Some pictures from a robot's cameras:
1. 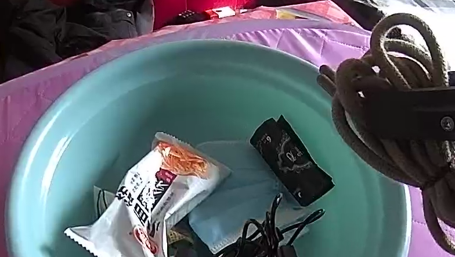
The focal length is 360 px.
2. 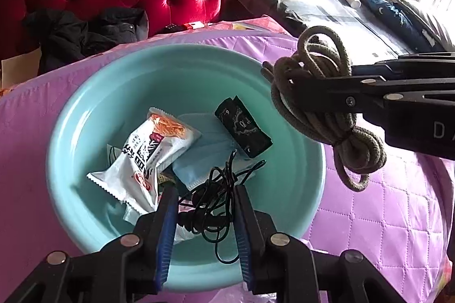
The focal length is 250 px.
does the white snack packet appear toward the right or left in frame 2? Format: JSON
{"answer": "left"}
